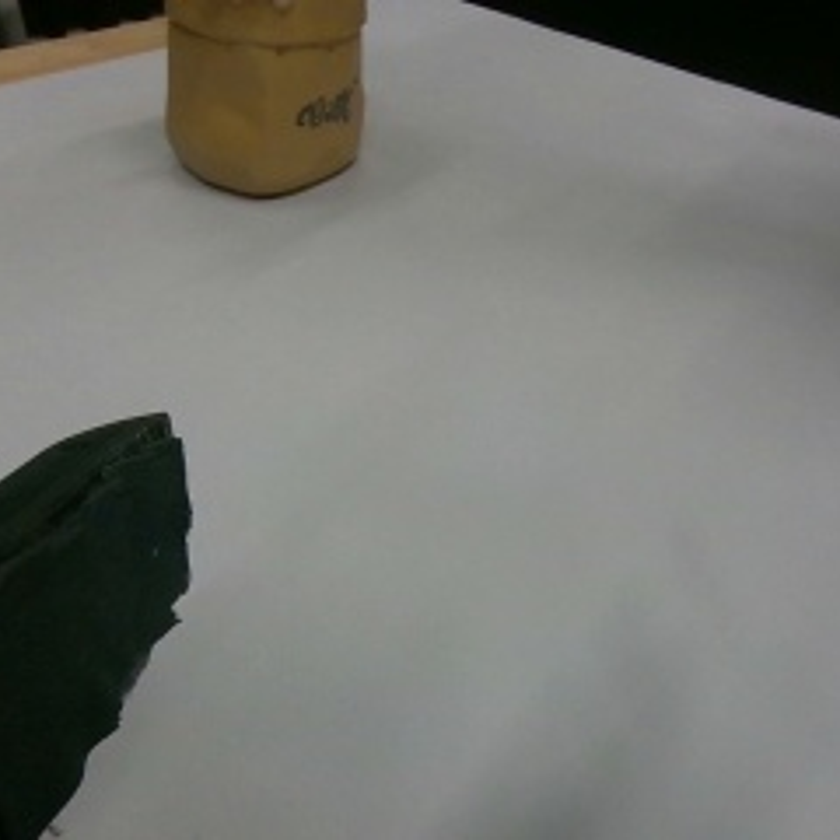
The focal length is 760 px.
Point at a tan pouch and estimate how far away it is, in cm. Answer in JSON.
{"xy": [264, 117], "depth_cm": 28.8}
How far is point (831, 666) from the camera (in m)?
0.181
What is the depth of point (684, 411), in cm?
24.5
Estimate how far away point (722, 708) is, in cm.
16.9
